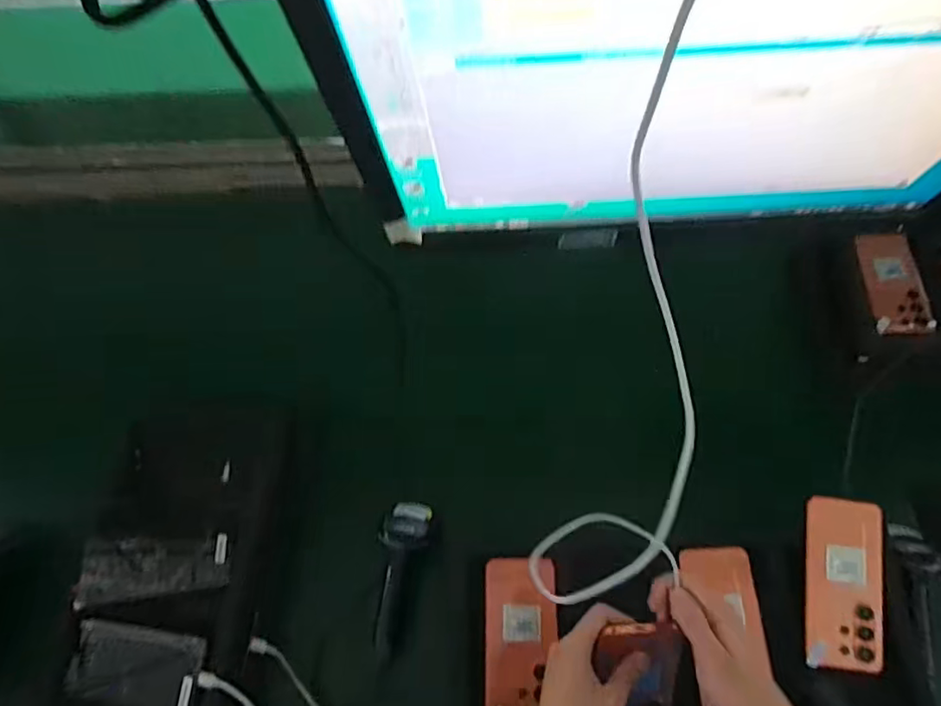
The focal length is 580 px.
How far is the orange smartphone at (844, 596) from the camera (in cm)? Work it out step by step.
Opposite edges: (844, 499), (843, 671)
Physical span parallel to the image plane ≈ 18.6 cm
Apparent span = √((844 - 843)² + (671 - 499)²) = 172 px
Distance from the camera = focal length × physical span / apparent span = 580 × 18.6 / 172 = 62.7 cm
